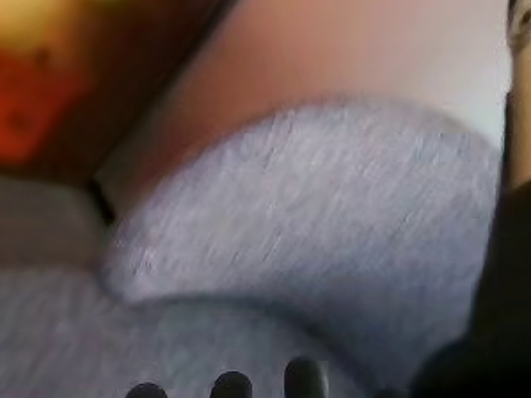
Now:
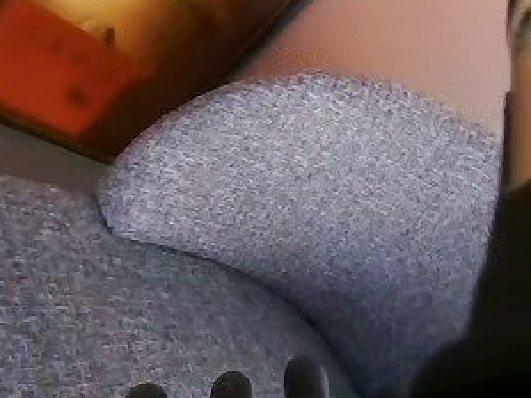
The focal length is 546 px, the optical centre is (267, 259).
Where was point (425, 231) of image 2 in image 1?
[411, 230]
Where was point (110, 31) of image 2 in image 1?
[44, 50]
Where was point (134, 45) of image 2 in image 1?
[69, 59]
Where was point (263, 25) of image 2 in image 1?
[201, 17]
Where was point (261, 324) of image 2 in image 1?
[273, 351]
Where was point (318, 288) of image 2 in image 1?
[316, 299]
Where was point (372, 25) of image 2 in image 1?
[316, 9]
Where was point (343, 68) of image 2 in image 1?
[293, 56]
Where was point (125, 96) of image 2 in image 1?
[68, 111]
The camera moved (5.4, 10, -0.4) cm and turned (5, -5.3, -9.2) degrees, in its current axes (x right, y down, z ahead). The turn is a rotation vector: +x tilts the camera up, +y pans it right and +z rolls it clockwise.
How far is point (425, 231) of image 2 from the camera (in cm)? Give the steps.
Match in image 1: (411, 230)
Lens distortion: small
With the camera's turn undone = (411, 230) rotated by (-5, 5.3, 9.2) degrees = (466, 306)
Parallax in y = 306 − 231 = 75 px
Pixels from centre = 306 − 259 = 47 px
Depth = (focal length × move down − pixels from centre × move ahead) ÷ parallax = (546 × 10 − 47 × (-0.4)) ÷ 75 = (5460 − (-18.8)) ÷ 75 = 5478.8 ÷ 75 = 73.1 cm
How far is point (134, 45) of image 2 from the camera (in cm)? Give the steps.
Match in image 1: (69, 59)
Lens distortion: small
With the camera's turn undone = (69, 59) rotated by (-5, 5.3, 9.2) degrees = (158, 92)
Parallax in y = 92 − 45 = 47 px
Pixels from centre = 92 − 259 = -167 px
Depth = (focal length × move down − pixels from centre × move ahead) ÷ parallax = (546 × 10 − (-167) × (-0.4)) ÷ 47 = (5460 − 66.8) ÷ 47 = 5393.2 ÷ 47 = 114.7 cm
